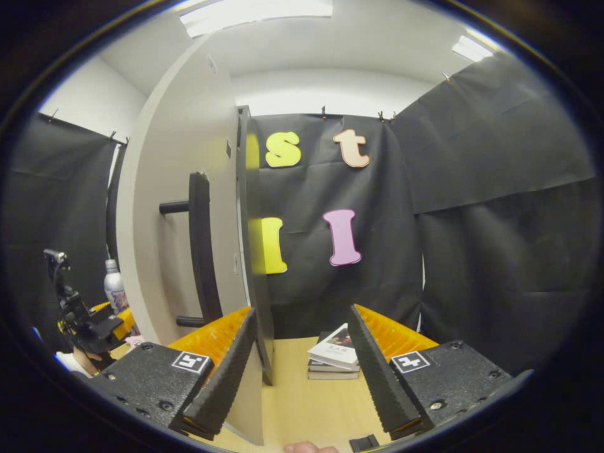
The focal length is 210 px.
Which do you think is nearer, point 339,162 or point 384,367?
point 384,367

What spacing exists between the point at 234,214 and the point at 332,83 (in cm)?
131.3

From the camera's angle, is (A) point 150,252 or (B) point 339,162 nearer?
(A) point 150,252

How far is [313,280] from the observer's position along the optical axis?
3.048 feet

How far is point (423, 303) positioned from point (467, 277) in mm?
352

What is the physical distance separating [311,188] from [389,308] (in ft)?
2.692

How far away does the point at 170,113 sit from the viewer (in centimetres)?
11.9

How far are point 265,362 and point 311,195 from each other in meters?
0.823

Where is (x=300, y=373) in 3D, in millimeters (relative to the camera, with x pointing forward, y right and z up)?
(497, -5, -544)

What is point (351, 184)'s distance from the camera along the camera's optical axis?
97.4 cm

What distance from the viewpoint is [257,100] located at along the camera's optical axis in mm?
1042

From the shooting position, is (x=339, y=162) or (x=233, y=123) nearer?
(x=233, y=123)

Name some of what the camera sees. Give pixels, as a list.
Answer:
- wooden table [299,409]
- bottle [114,286]

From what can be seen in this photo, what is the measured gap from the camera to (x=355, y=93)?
41.06 inches

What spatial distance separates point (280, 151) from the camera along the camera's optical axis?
39.53 inches

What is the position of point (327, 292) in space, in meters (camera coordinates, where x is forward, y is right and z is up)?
(0.924, 0.124, -0.360)

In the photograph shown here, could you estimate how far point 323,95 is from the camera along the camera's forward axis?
1.042 metres

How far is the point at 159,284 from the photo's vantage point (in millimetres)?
102
